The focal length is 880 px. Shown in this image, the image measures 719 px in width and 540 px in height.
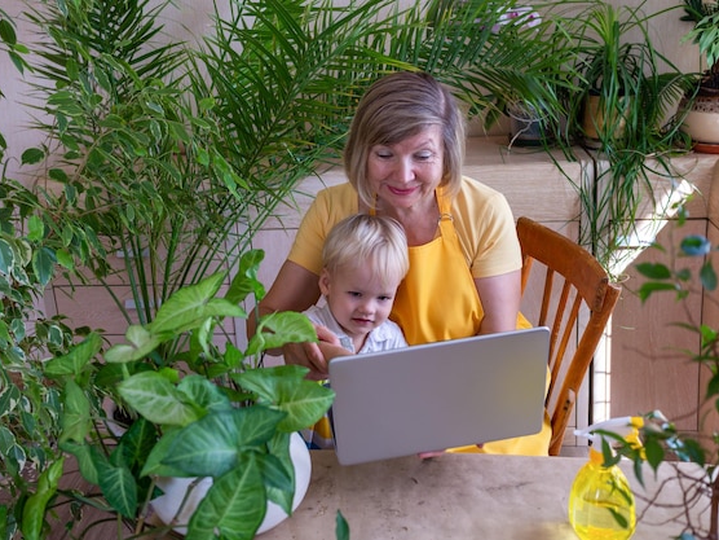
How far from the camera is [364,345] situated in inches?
72.9

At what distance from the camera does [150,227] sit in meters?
2.41

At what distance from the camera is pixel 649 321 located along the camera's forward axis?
279 cm

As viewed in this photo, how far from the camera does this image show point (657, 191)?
2560 mm

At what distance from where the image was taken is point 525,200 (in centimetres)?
263

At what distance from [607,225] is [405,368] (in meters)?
1.60

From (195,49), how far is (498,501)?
215 cm

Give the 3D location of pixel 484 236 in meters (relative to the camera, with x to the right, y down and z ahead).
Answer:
(0.28, -0.07, 1.93)

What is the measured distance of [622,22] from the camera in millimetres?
2900

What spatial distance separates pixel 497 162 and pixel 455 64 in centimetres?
33

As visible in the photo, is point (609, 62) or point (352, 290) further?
point (609, 62)

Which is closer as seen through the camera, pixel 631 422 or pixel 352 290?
pixel 631 422

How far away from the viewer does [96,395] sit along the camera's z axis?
1.50 m

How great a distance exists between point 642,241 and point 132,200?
5.10 ft

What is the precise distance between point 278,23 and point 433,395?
4.93 feet

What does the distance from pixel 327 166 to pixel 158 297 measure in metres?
0.68

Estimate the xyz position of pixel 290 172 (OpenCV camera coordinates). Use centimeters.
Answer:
(-20, -27, 248)

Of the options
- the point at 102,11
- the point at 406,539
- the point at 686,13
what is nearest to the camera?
the point at 406,539

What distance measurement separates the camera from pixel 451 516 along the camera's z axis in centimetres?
122

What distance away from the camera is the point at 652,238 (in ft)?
8.55

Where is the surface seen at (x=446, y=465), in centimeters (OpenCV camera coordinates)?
(14, 30, 136)

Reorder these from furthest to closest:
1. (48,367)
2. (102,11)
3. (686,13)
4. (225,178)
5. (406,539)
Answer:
(686,13), (102,11), (225,178), (406,539), (48,367)

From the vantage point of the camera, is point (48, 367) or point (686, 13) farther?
point (686, 13)
